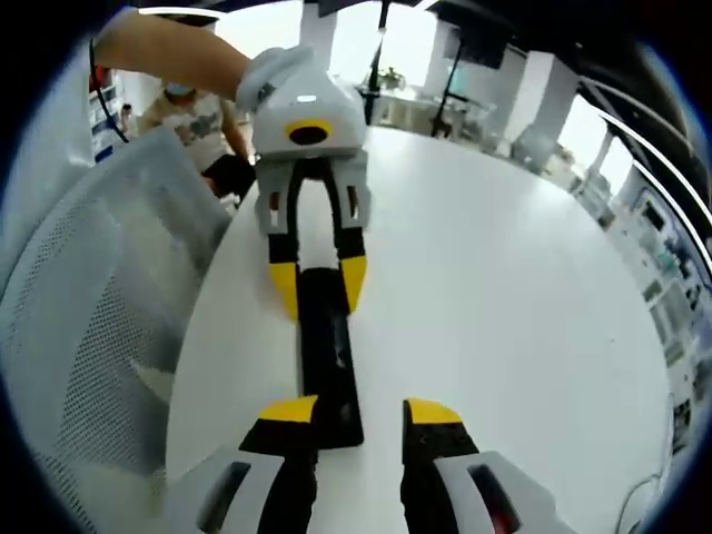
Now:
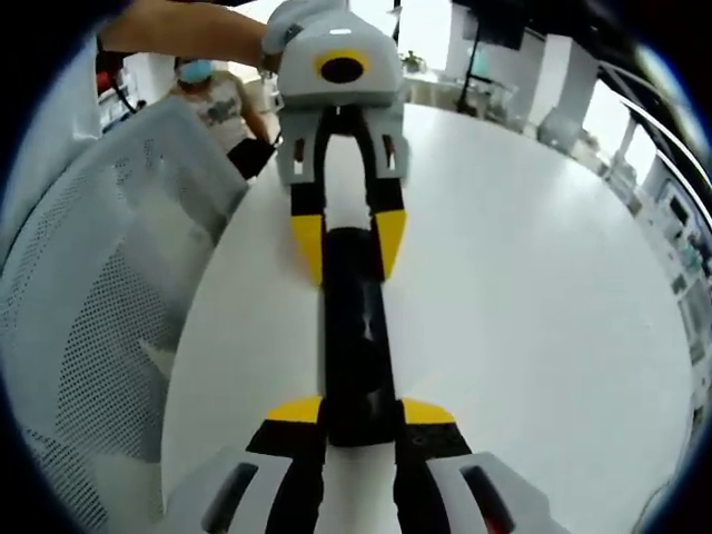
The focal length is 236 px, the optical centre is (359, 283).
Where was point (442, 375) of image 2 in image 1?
[402, 393]
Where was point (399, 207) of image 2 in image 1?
[361, 253]
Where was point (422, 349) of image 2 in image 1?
[384, 372]
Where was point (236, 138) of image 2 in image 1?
[215, 154]
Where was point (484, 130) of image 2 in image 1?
[456, 153]
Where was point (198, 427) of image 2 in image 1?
[197, 441]
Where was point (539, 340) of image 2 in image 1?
[492, 361]
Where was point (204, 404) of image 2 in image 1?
[201, 421]
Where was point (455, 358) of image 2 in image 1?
[413, 379]
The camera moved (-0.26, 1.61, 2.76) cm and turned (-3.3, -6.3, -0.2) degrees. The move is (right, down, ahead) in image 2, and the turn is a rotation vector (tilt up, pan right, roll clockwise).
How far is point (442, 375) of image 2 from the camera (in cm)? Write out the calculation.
Same point in image 1: (402, 393)
Lens distortion: too large to triangulate
Estimated depth ≈ 13.4 cm
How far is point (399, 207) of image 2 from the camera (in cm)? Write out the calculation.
Same point in image 1: (361, 253)
Lens distortion: small
With the camera's turn undone = (361, 253) rotated by (3.3, 6.3, 0.2) degrees = (387, 239)
Shift in y = 239 - 207 = 32 px
Pixels from centre = 239 - 283 = -44 px
Depth = (focal length × move down - pixels from centre × move ahead) / shift = (236 × 1.61 - (-44) × 2.76) / 32 = (379.96 - (-121.44)) / 32 = 501.4 / 32 = 15.7 cm
